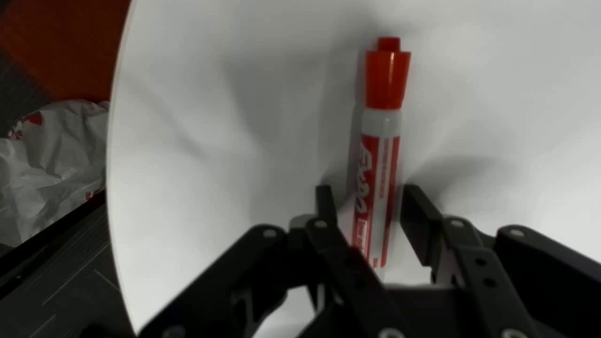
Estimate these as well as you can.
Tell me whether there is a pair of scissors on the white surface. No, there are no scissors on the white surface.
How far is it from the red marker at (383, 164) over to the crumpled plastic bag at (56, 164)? 0.780 m.
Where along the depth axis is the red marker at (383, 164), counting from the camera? 0.148 m.
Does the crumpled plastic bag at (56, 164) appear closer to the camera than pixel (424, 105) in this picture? No.
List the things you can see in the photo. A red and white Expo marker, a black gripper, a white table and a crumpled white plastic bag are in view.
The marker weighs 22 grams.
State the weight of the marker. 22 grams
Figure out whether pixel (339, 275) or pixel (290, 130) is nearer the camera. Pixel (339, 275).
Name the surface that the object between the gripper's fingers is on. A white tabletop with a curved edge
